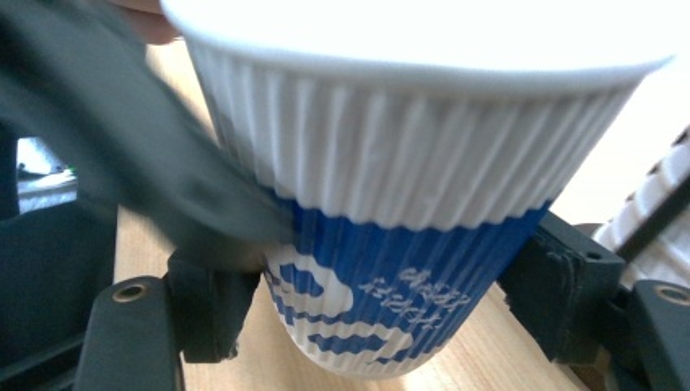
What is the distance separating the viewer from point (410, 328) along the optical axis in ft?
0.237

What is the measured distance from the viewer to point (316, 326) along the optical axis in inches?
2.99

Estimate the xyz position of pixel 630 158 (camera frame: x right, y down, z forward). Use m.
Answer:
(0.220, -0.028, 0.270)

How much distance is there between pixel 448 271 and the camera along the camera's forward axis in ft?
0.202

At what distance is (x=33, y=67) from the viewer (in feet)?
0.137

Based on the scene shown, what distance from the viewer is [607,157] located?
26.8 cm

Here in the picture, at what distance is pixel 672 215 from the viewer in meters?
0.110

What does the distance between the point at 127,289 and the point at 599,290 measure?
9.0cm

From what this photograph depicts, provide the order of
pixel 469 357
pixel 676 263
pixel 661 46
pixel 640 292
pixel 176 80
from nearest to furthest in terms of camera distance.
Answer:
pixel 661 46
pixel 640 292
pixel 676 263
pixel 469 357
pixel 176 80

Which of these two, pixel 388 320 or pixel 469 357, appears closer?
pixel 388 320

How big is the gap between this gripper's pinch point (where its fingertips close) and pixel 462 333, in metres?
0.077

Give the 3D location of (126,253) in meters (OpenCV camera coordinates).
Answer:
(-0.102, 0.027, 0.164)

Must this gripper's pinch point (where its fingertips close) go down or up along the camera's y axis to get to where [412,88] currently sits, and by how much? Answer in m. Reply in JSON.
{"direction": "up", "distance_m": 0.018}

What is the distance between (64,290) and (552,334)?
0.248 m

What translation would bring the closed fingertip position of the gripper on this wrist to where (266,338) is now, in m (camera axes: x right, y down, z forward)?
(-0.040, 0.051, 0.029)

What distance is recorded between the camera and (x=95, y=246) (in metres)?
0.229

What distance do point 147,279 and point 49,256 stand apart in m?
0.214

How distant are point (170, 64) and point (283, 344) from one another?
0.944 feet

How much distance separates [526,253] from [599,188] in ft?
0.680

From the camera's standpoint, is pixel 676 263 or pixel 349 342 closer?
pixel 349 342

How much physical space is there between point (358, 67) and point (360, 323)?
0.170ft

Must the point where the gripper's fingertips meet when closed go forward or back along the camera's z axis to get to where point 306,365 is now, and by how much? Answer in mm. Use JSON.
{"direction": "forward", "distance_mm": 22}

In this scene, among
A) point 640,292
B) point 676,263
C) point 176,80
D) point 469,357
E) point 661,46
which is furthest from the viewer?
point 176,80

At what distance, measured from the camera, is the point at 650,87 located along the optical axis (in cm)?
38.4

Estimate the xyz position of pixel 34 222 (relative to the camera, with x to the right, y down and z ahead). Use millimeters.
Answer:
(-210, 19, 238)

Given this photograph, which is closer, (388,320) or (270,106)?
(270,106)

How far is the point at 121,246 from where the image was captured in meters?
0.166
